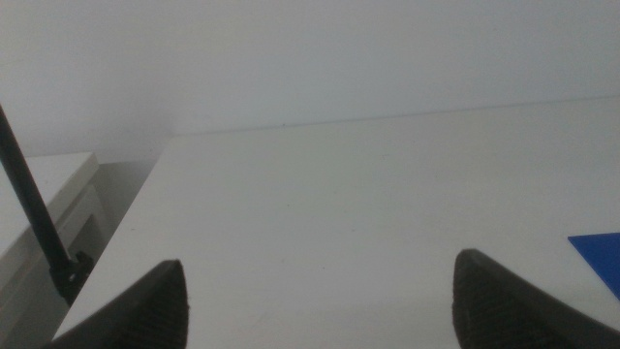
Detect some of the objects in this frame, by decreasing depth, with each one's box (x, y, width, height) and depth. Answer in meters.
1. white cabinet: [0, 153, 111, 195], 0.449 m
2. black metal pole: [0, 106, 72, 164], 0.395 m

